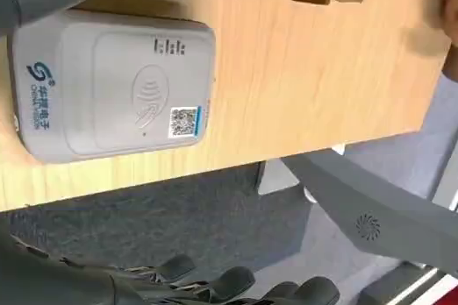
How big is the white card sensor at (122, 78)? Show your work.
Real size ≈ 13.0 cm
Endpoints: (13, 93), (213, 67)
Apparent size = √((213 - 13)² + (93 - 67)²) = 202 px
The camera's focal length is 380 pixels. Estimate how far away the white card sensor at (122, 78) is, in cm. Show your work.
Distance from the camera = focal length · real size / apparent size = 380 · 13.0 / 202 = 24.5 cm
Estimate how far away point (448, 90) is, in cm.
260.2
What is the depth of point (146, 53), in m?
0.24
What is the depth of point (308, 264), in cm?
229.2
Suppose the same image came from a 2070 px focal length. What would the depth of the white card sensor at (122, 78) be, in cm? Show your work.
Distance from the camera = focal length · real size / apparent size = 2070 · 13.0 / 202 = 133.2 cm
